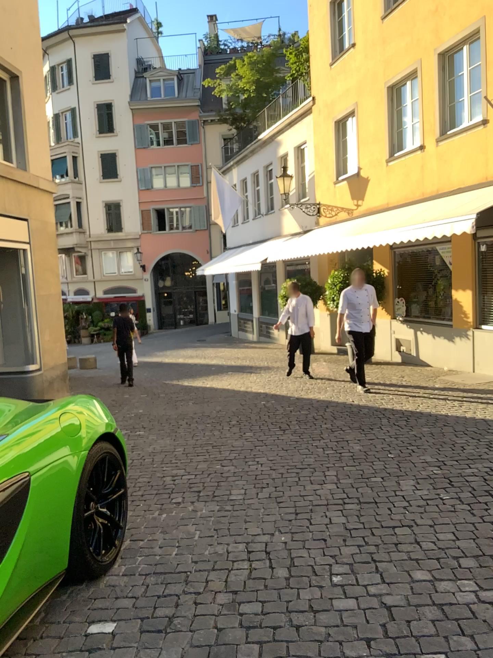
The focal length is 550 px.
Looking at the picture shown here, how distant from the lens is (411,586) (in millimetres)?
2475

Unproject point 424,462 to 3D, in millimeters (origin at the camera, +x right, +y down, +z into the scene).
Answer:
(1374, 1085, 4215)

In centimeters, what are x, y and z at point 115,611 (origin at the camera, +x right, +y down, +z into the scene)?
(-59, 131, 247)

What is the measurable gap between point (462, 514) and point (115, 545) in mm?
2020

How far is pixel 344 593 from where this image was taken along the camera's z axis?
2.46 metres

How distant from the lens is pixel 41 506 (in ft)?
7.66

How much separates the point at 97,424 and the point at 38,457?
399 millimetres

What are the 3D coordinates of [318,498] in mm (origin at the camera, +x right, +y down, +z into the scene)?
(496, 1201, 3719)

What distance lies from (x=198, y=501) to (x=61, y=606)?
4.54 ft

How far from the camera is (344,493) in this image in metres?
3.78

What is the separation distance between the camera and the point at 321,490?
3.86 metres

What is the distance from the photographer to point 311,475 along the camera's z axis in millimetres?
4223

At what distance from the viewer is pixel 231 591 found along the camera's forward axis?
2566 millimetres

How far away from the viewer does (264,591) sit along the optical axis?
2539 mm

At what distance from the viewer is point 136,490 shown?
4.15 metres
